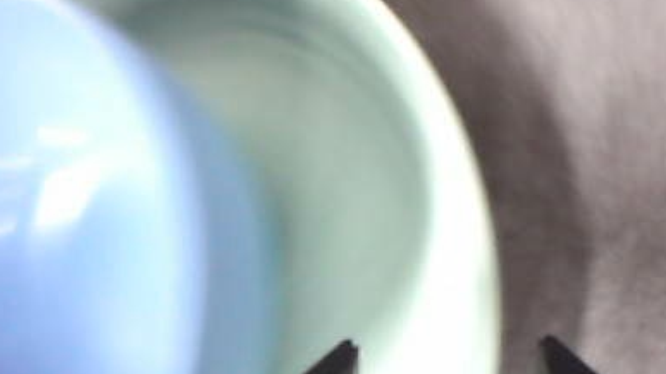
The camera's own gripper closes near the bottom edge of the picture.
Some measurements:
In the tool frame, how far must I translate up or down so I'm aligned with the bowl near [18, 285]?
Down by 3.3 cm
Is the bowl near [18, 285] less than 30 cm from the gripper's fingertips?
Yes
